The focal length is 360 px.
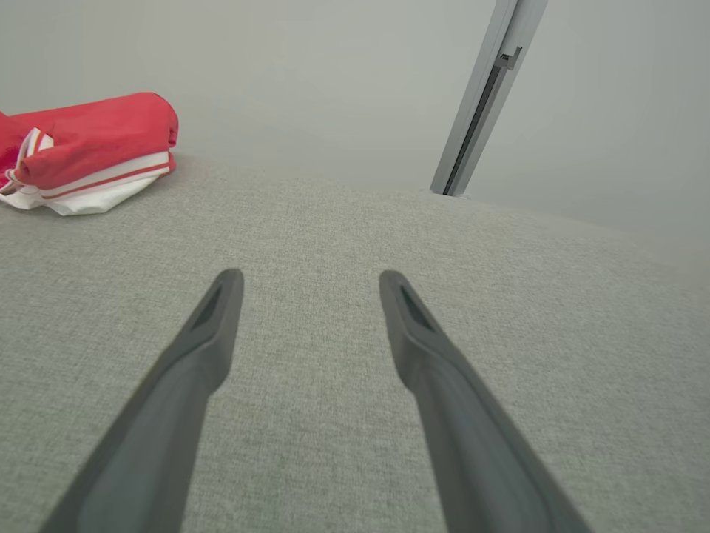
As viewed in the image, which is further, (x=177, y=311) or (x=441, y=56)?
(x=441, y=56)

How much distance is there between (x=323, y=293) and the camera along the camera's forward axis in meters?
0.229

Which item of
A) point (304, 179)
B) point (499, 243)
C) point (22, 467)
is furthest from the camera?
point (304, 179)

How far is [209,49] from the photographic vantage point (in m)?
0.554

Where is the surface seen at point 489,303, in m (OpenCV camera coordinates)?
(0.091, 0.025, 0.254)

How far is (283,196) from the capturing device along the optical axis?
33.2cm

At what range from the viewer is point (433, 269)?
273 mm

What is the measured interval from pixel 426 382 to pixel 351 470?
99 millimetres

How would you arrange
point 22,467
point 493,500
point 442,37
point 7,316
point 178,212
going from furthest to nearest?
point 442,37 → point 178,212 → point 7,316 → point 22,467 → point 493,500

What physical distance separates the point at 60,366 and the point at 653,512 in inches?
11.06

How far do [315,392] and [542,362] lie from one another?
136 millimetres

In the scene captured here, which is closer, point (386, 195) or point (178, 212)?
point (178, 212)

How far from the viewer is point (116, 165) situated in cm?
25.6

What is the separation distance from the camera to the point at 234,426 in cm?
15.6

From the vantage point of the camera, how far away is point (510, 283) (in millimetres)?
279

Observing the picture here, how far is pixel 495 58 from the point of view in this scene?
58.6cm

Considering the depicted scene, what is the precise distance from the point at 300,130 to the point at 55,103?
45.3cm

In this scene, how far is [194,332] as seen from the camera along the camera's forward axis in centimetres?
7.6

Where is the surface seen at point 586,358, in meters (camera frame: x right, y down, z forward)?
(0.141, 0.056, 0.231)

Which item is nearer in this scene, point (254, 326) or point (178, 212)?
point (254, 326)

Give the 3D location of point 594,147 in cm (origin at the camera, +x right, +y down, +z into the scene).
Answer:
(43.4, -21.5, 67.4)

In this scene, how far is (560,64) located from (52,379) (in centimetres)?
74.7

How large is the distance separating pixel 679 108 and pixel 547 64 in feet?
0.831
